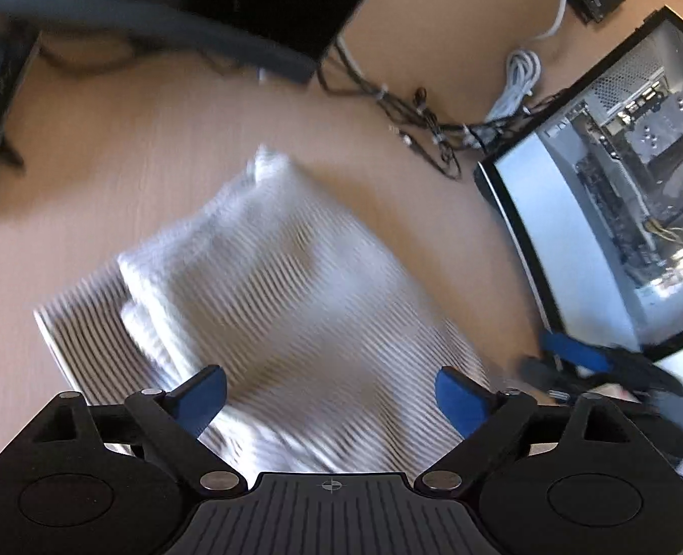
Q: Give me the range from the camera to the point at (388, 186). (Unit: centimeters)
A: ~37.2 cm
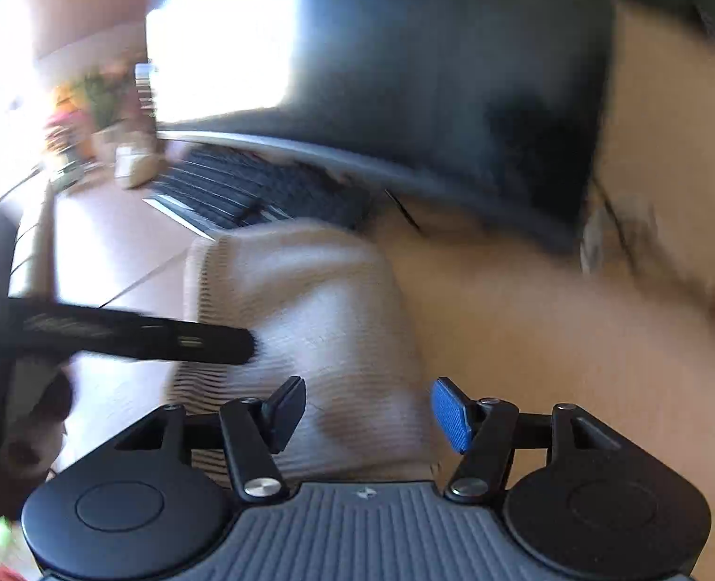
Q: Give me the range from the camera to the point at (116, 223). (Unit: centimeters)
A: ~51.4 cm
